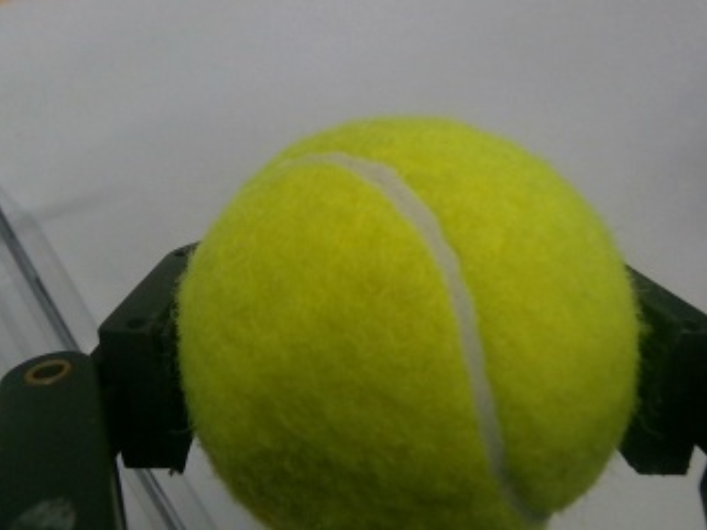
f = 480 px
Input: Pixel <672, 442> further away than pixel <681, 38>?
Output: No.
Input: Is pixel <537, 122> or pixel <54, 199> the nearer one?
Output: Pixel <54, 199>.
Input: Give the depth of pixel <135, 91> relative to the camera. Answer in cm. No need to be exact. Write numbers in words.
Output: Twenty-four centimetres.
Input: What's the z-distance of pixel <43, 43> from the camera (cm)? No need to be exact. Write numbers in words.
Output: Twenty-three centimetres.
Input: If you measured straight from pixel <43, 43> to pixel <142, 206> with a ruler, what would you get (cm)? No need to be exact. Write numbers in words.
Output: Ten centimetres.
Input: what is distance of pixel <142, 206> to the camera
Answer in cm. No need to be exact. Write numbers in words.
Output: Twenty-two centimetres.
